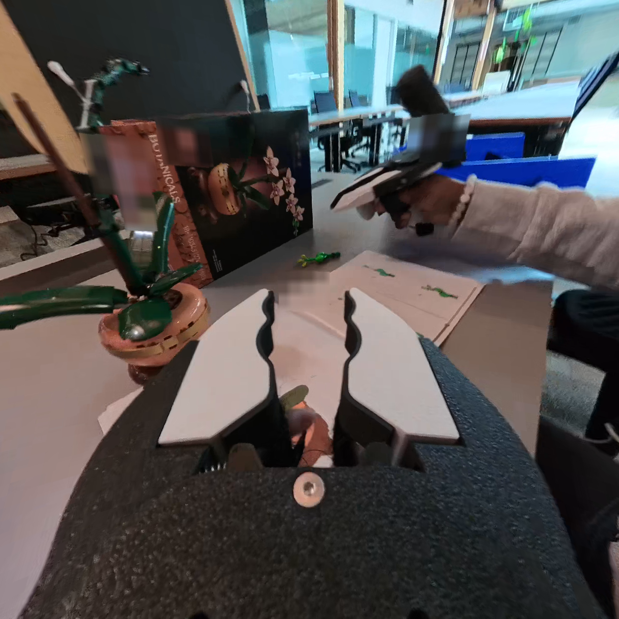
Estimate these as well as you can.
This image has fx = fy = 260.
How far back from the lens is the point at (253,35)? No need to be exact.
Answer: roughly 4.2 metres
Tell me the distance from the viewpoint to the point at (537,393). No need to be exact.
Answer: roughly 0.2 metres
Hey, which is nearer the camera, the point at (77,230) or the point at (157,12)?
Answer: the point at (157,12)
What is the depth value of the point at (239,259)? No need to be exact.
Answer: roughly 0.4 metres
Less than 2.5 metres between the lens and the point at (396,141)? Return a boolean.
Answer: false
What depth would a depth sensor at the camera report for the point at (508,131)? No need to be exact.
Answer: roughly 1.5 metres
